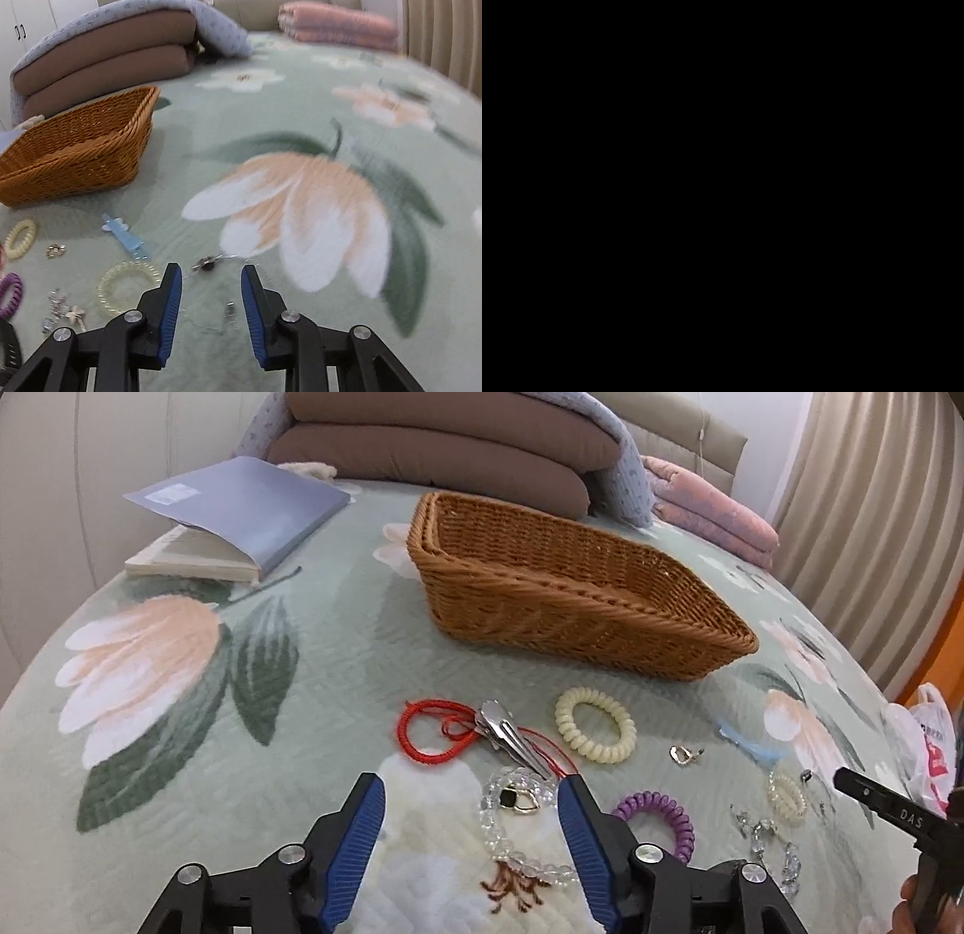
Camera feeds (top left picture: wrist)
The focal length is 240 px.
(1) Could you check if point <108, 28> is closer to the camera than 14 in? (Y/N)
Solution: N
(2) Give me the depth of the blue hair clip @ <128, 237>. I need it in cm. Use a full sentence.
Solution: In this image, the depth of the blue hair clip @ <128, 237> is roughly 18.6 cm.
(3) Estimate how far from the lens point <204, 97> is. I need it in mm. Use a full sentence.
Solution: In camera coordinates, point <204, 97> has a depth of 420 mm.
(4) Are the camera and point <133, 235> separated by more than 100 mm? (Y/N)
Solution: Y
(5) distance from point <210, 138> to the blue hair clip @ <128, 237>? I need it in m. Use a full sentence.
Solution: The 3D distance between point <210, 138> and the blue hair clip @ <128, 237> comes to 0.164 m.
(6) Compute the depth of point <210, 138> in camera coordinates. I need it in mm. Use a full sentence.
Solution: The z-distance from the camera to point <210, 138> is 296 mm.
